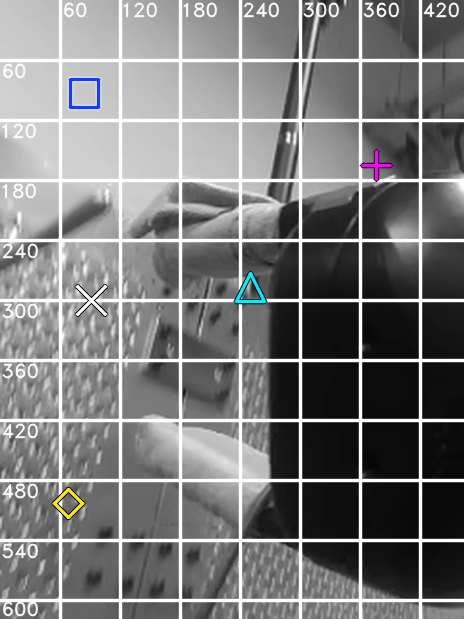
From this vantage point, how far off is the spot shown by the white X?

~47 centimeters.

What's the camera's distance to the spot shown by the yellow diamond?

~42 centimeters.

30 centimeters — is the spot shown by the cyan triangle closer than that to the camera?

No.

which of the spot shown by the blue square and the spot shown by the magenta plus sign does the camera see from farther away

The spot shown by the magenta plus sign.

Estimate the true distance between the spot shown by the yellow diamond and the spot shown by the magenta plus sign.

~212 centimeters.

